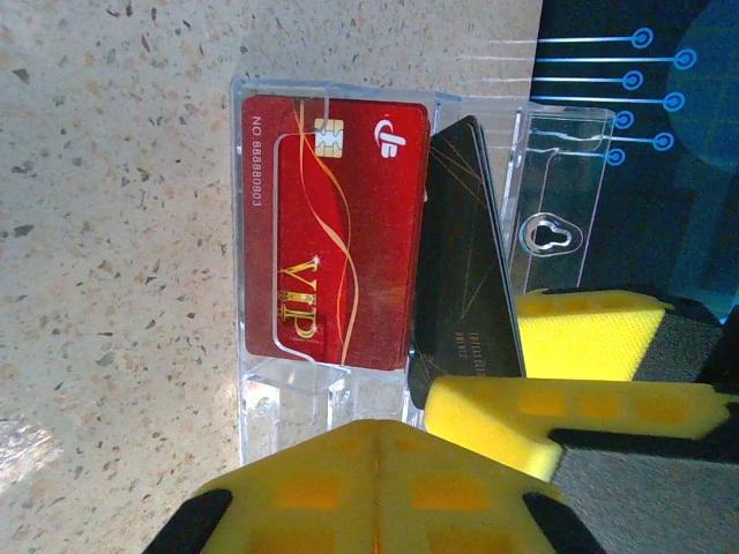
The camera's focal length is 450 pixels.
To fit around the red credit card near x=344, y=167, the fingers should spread 5.6 cm.
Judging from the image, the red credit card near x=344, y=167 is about 8.5 cm long.
